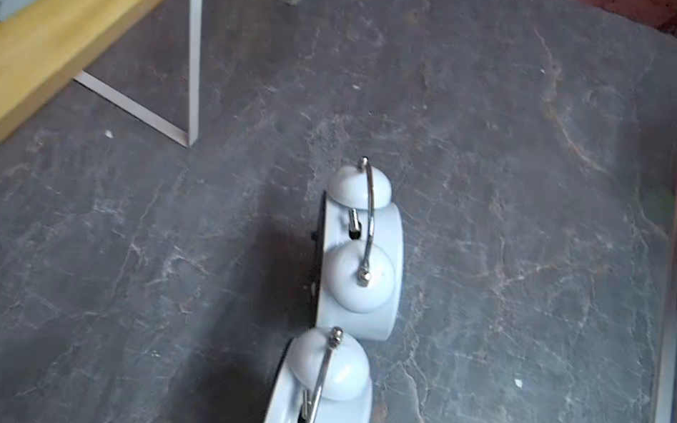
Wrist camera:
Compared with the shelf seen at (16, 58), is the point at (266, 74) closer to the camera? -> No.
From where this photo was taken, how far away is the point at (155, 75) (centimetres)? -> 42.0 cm.
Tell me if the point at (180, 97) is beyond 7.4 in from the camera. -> Yes.
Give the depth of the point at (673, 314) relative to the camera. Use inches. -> 16.9 in.
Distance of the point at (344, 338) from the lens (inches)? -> 9.5 in.
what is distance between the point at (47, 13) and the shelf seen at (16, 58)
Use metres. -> 0.032 m.
